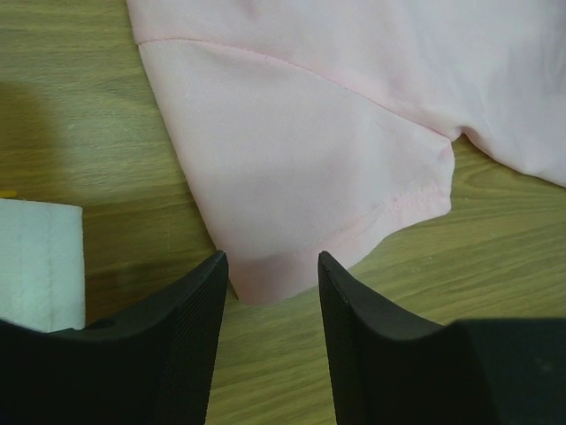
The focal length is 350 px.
estimated depth of point (65, 73): 0.15 meters.
camera-to-point (61, 70) distance: 0.14 meters.
nearest pick (point (516, 15), point (158, 273)): Point (158, 273).
depth at point (314, 104): 0.19 meters.
spatial distance point (61, 70) to point (516, 15): 0.27 meters.
point (45, 92) camera range: 0.14 meters.
point (95, 204) z distance from camera: 0.15 meters.
